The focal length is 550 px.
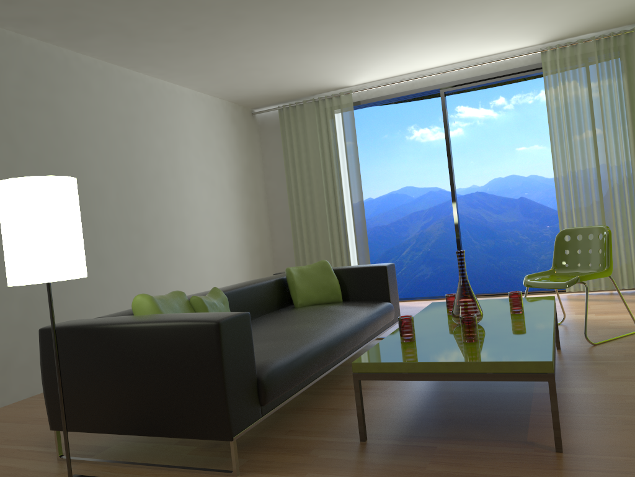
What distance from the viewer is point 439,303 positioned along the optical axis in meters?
3.83

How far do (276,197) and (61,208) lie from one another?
520cm

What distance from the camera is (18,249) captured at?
6.64 feet

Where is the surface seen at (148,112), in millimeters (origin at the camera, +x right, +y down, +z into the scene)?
(-1633, -1219, 5314)

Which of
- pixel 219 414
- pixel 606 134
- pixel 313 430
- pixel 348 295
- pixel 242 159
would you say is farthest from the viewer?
pixel 242 159

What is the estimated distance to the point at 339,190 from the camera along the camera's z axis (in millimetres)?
6774

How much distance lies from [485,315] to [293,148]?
4338mm

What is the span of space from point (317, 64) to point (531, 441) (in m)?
4.37

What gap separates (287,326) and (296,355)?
71 centimetres

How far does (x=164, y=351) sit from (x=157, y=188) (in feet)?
11.0

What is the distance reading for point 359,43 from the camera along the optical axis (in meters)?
5.10

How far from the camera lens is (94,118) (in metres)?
4.68

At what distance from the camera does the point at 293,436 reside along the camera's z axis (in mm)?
2537

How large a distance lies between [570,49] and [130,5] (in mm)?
4326

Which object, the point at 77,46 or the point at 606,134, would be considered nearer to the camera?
the point at 77,46

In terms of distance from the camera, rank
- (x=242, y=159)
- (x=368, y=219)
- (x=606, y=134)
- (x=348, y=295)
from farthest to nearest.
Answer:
(x=368, y=219) → (x=242, y=159) → (x=606, y=134) → (x=348, y=295)

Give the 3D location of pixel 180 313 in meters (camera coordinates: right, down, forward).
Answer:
(-0.61, 0.33, 2.44)

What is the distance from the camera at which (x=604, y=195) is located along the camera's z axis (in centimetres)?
560

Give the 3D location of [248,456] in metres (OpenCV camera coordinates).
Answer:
(-0.30, 0.94, 2.36)

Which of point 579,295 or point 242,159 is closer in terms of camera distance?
point 579,295

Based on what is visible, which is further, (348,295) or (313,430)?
(348,295)

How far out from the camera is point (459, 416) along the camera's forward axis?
2.57m

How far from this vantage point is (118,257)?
477 cm
